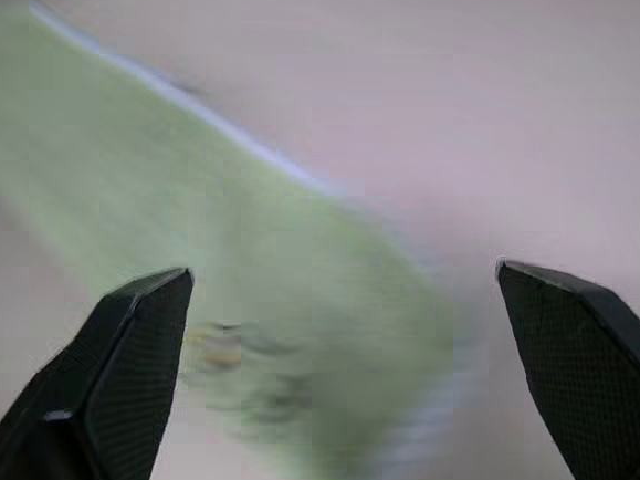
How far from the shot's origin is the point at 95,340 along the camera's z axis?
0.063 meters

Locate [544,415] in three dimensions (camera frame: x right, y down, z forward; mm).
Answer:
(43, 34, 83)

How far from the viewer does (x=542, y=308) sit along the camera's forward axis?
0.085 m

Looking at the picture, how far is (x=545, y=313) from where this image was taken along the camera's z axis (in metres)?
0.083

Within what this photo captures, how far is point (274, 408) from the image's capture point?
0.152 m

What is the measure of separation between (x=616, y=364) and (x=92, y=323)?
0.080 metres

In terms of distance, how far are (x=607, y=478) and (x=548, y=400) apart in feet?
0.055

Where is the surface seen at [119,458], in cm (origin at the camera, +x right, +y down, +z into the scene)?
(-2.9, 3.2, 6.2)

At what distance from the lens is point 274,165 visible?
0.231m

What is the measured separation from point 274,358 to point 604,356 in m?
0.119

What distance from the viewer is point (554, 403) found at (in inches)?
3.15

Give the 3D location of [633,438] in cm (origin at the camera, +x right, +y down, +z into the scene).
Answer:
(4.4, 2.8, 6.1)

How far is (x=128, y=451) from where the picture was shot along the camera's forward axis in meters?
0.064

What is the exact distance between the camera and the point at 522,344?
0.093m

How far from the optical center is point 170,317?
0.086 meters
